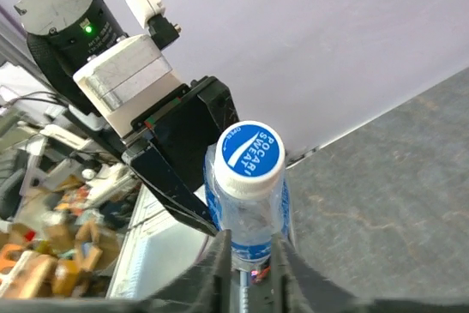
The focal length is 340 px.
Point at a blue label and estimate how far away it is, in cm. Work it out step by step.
Location: (250, 149)
Opposite edges: (231, 130), (271, 170)
Size in the image = √((271 − 231)² + (170 − 130)²) = 57 px
Physical size ≈ 2.5 cm
Depth = focal length × physical size / size in the image = 340 × 2.5 / 57 = 14.9 cm
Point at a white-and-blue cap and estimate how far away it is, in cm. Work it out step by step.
Location: (249, 166)
Opposite edges: (244, 199), (255, 121)
Size in the image = √((255 − 244)² + (199 − 121)²) = 79 px
Physical size ≈ 3.4 cm
Depth = focal length × physical size / size in the image = 340 × 3.4 / 79 = 14.6 cm
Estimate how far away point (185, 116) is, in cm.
24.3
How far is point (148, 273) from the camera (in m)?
0.866
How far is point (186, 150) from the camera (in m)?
0.264
